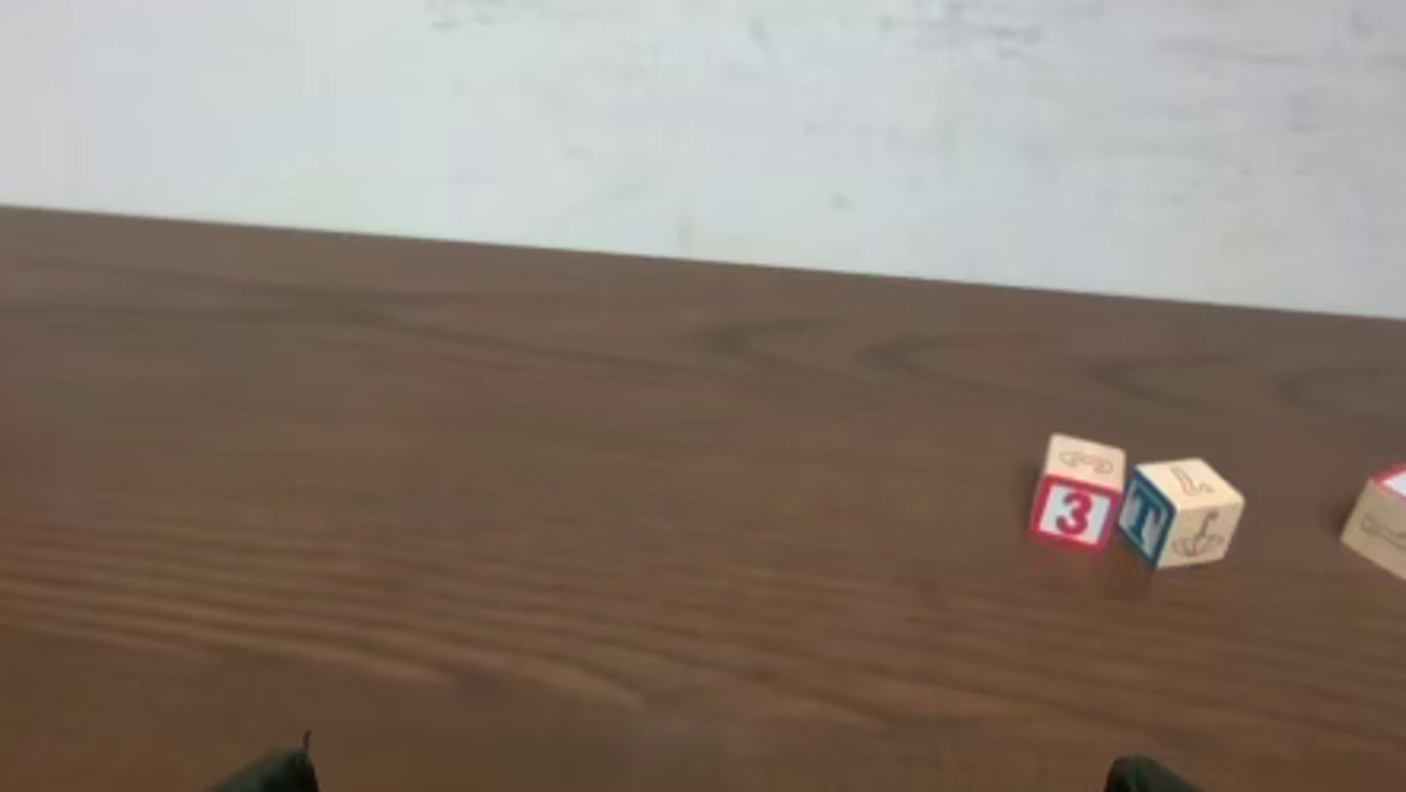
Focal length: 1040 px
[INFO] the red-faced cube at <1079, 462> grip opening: 28 mm
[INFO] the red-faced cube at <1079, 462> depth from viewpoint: 394 mm
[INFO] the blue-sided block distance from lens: 390 mm
